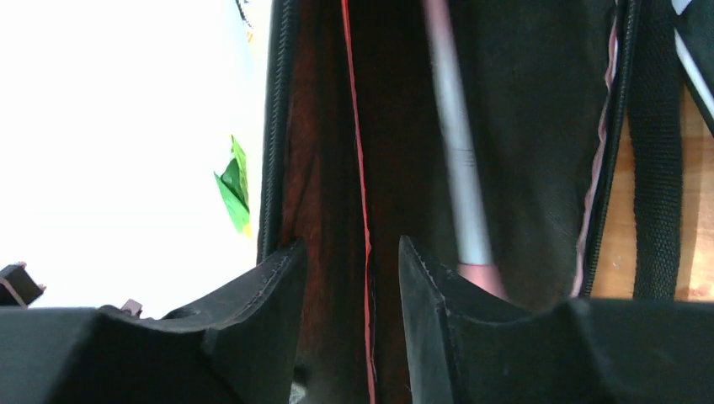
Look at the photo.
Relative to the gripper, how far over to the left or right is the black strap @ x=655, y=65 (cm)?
12.4 to the right
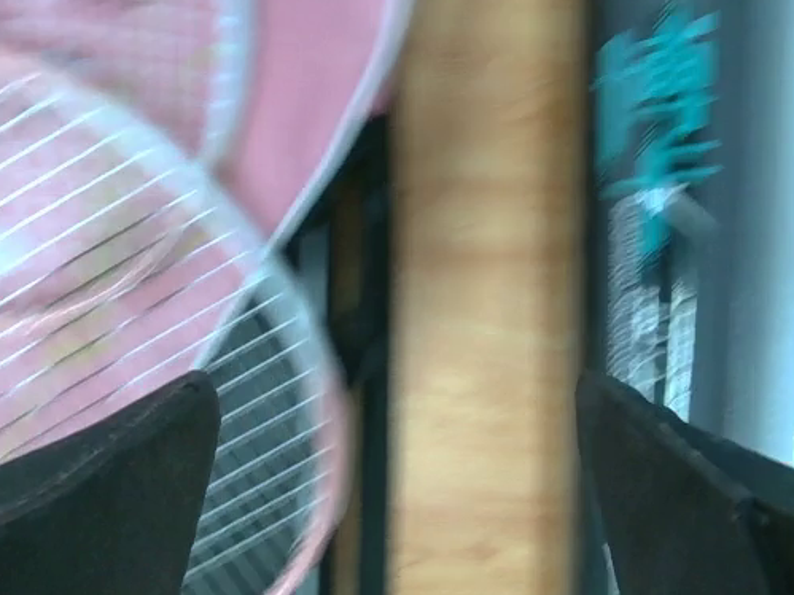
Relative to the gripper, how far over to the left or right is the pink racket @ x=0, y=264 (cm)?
13.3 to the left
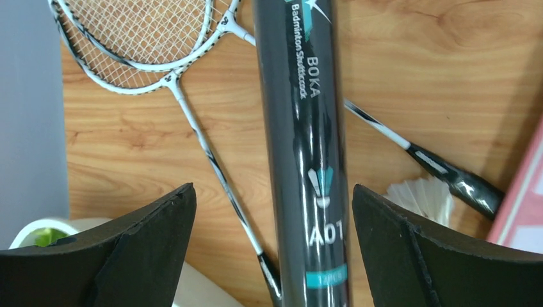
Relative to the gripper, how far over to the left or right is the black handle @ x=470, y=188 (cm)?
16.3 to the right
